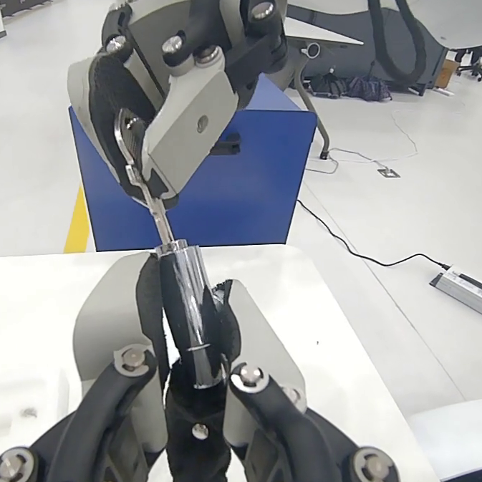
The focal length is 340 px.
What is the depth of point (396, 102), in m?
3.833
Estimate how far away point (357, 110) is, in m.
3.498
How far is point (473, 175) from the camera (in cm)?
250.7
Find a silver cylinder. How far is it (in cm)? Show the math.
Pixel: (188, 303)
Edges: (173, 241), (209, 386)
Size in the image = √((209 − 173)² + (386 − 241)²) = 149 px
Physical size ≈ 5.1 cm
Depth = focal length × physical size / size in the image = 340 × 5.1 / 149 = 11.6 cm
